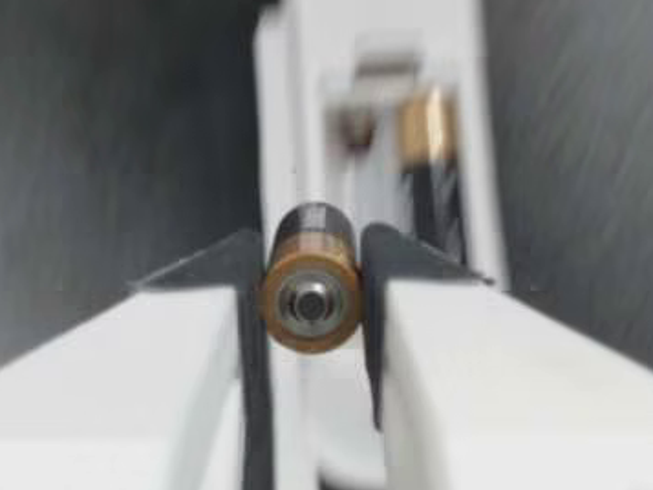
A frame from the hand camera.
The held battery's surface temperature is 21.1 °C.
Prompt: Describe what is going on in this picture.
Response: A gripper with white fingers and dark pads is holding a black and copper-coloured cylindrical battery, with one end facing the camera. Behind it, out of focus, is a white device with an open compartment that has another battery in it. The surface in the background is dark grey.

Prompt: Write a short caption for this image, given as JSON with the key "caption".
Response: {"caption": "A gripper holding a battery above an open battery compartment"}

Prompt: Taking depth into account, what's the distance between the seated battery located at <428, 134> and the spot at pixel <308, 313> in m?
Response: 0.145 metres

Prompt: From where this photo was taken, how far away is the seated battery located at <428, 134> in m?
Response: 0.263 metres

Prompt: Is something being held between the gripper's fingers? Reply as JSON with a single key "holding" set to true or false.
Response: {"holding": true}

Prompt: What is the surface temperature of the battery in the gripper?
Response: 21.1 °C

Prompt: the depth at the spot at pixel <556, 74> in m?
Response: 0.294 metres

